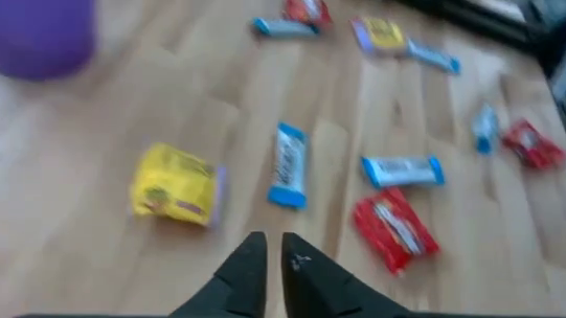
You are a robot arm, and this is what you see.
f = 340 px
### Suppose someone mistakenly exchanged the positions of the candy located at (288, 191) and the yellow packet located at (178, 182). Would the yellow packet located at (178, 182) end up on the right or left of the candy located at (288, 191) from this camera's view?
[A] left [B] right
B

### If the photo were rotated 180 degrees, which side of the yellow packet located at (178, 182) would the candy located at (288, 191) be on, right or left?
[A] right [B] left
B

